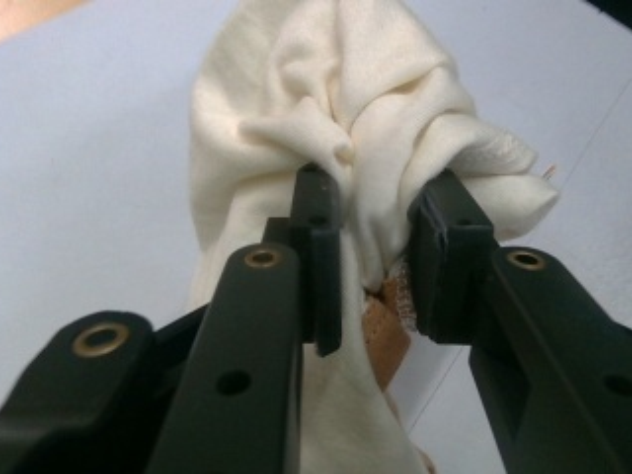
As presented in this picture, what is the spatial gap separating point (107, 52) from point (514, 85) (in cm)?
26.3

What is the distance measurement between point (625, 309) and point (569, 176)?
87 millimetres

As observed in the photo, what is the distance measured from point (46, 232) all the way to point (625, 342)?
0.224 metres

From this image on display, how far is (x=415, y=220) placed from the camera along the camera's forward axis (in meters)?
0.098

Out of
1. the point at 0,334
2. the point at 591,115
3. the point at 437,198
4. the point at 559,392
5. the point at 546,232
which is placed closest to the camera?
the point at 559,392

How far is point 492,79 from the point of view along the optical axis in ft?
0.958

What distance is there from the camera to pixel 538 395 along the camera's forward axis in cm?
5.9

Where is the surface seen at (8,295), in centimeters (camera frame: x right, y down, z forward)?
(-13.1, 2.5, 19.1)

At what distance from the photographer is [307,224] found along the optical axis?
0.085m

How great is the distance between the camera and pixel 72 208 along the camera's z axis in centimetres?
21.1

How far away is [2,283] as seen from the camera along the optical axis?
0.193 meters

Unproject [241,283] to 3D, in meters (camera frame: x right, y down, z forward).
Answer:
(-0.012, 0.008, 0.073)

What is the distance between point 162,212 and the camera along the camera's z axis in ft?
0.710

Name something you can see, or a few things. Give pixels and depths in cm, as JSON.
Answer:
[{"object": "cloth", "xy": [358, 139], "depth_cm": 10.4}]

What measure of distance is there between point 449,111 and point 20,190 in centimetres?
20.4

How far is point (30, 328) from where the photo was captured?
186 mm

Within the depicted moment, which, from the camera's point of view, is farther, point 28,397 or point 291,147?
point 291,147
